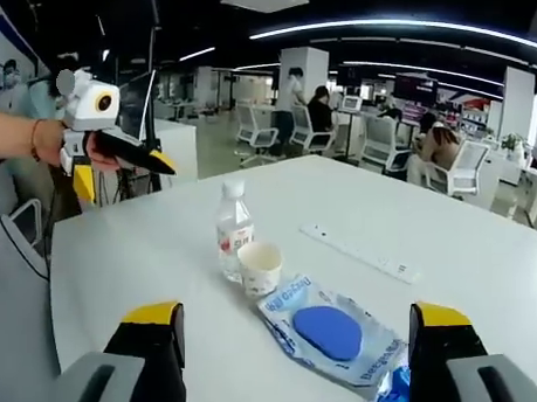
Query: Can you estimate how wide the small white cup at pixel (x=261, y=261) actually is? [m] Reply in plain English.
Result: The estimated width of the small white cup at pixel (x=261, y=261) is 0.058 m.
